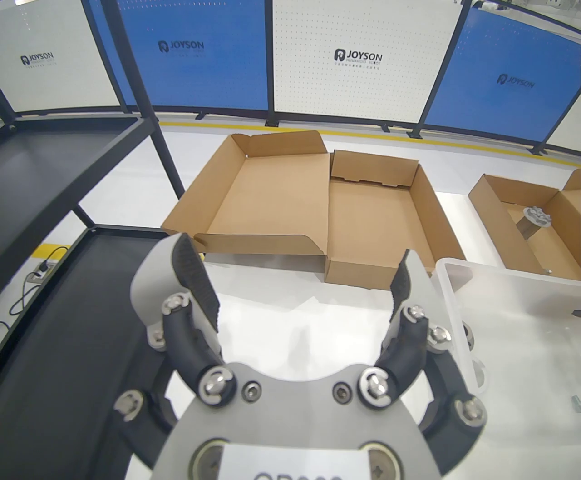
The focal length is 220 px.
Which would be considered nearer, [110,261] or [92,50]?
[110,261]

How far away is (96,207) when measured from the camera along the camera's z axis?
4.017ft

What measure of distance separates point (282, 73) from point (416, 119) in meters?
1.332

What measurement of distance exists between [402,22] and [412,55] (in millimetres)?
258

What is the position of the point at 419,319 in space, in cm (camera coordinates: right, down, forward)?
(4.7, 2.8, 7.7)

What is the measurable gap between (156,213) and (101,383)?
97.6 cm

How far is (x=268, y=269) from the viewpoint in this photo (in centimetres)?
37.7

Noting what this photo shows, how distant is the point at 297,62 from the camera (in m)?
1.714

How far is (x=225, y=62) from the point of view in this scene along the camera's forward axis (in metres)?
1.684

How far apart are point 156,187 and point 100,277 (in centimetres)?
94.5

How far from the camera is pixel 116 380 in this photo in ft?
1.335

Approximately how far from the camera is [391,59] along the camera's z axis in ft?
5.429

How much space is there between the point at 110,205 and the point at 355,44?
6.809 feet

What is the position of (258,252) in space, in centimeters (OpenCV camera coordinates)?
(-4.2, 1.8, 32.2)

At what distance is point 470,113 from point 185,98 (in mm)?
2622

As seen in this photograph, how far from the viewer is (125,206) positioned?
1229mm

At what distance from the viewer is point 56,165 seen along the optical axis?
0.997 ft

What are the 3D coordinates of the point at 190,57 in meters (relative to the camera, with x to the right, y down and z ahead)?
(-0.776, -1.457, 1.645)

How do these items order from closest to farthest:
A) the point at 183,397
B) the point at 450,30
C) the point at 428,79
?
the point at 183,397 < the point at 450,30 < the point at 428,79

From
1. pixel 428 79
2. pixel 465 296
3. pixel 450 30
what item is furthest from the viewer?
pixel 428 79

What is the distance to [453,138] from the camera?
7.072ft

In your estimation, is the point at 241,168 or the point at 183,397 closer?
the point at 183,397

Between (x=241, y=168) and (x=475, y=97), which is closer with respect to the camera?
(x=241, y=168)
